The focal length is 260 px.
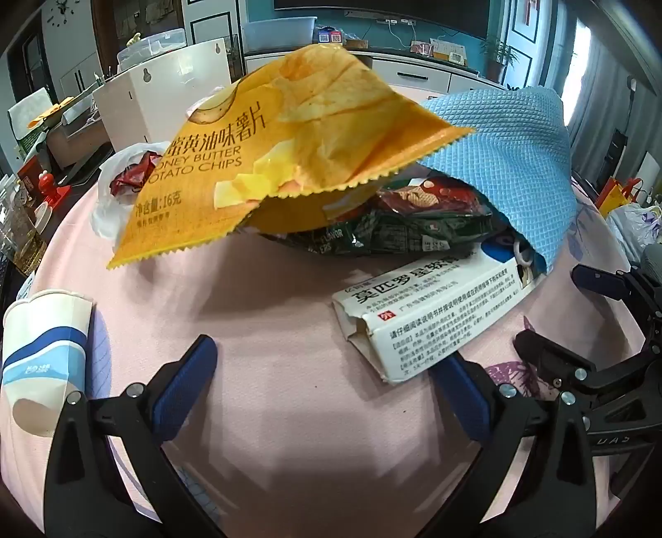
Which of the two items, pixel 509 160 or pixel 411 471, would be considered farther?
pixel 509 160

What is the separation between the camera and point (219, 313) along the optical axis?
0.125 meters

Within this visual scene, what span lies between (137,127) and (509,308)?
0.361 metres

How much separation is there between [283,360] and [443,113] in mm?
182

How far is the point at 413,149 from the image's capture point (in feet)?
0.210

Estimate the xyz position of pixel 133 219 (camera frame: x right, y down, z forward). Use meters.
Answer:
(-0.072, -0.018, 0.077)

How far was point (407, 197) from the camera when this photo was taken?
10.9cm

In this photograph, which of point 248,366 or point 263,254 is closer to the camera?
point 248,366

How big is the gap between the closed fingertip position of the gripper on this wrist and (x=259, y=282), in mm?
43

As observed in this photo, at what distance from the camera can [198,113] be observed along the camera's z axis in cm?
9.1

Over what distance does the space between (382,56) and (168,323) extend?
1.909 metres

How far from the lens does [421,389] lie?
0.332 feet

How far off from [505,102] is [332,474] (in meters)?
0.256

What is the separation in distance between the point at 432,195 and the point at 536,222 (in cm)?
6.7

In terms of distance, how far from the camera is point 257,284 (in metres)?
0.135

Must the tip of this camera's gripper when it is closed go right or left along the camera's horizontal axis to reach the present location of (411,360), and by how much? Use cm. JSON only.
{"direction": "right", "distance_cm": 3.3}

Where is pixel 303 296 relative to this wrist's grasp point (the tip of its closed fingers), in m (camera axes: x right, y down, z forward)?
(-0.009, -0.020, 0.001)

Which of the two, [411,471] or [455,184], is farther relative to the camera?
[455,184]

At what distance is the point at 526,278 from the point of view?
10.2 centimetres

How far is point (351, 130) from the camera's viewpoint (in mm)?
70

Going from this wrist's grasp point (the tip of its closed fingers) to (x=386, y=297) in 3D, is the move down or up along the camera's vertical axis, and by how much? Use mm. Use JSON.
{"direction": "up", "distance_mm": 22}

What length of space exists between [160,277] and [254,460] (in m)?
0.119

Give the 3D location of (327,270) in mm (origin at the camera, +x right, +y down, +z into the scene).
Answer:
(3, 2, 140)

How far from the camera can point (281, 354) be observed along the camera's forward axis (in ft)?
0.370

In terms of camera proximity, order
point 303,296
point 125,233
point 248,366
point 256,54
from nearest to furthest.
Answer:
point 125,233 < point 248,366 < point 303,296 < point 256,54

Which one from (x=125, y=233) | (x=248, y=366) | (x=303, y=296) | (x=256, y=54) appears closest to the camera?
(x=125, y=233)

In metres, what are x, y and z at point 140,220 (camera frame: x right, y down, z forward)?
(-0.068, -0.018, 0.077)
